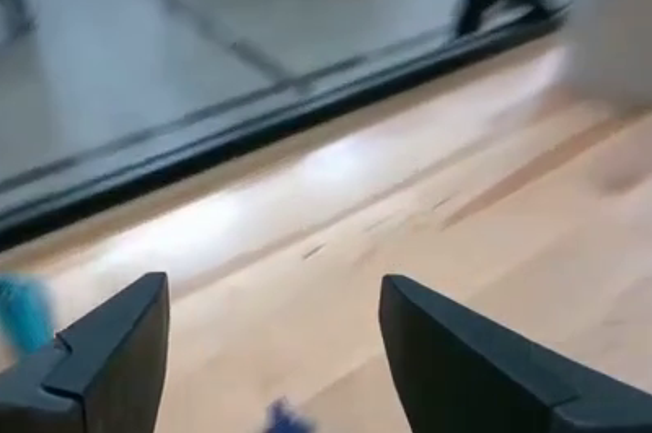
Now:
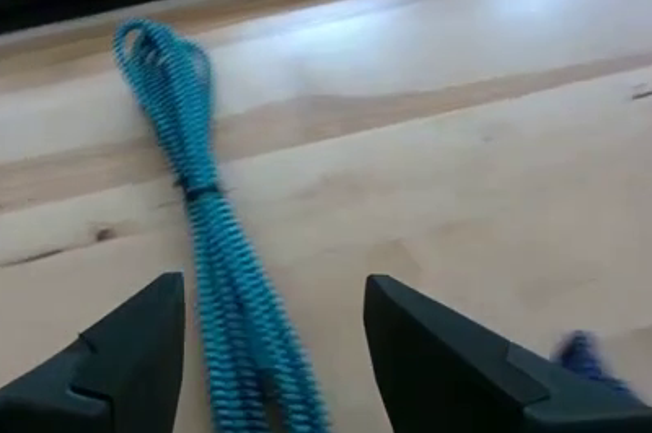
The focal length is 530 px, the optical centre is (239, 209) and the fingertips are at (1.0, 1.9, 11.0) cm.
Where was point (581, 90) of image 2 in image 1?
[277, 257]
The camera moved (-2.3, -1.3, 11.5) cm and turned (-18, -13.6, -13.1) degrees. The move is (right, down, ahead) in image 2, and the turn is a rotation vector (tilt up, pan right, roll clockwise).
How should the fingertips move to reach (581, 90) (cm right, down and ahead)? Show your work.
Same point in image 1: (277, 257)
Lens distortion: small
Without the rotation = (277, 257) rotated by (18, 13.6, 13.1) degrees = (417, 111)
Disparity in x = 417 - 581 = -164 px
Pixels from centre = 417 - 239 = 178 px
Depth = (focal length * move right - pixels from centre * move ahead) / disparity = (530 * (-2.3) - 178 * 11.5) / (-164) = (-1219 - 2047) / (-164) = -3266 / (-164) = 19.9 cm
Right of the camera: about 13.0 cm
Down from the camera: about -4.5 cm
Offset = (right, down, depth) - fingertips = (13.0, -4.5, 19.9) - (1.0, 1.9, 11.0) = (12.0, -6.4, 8.9) cm
Would the fingertips close on that exact spot? no
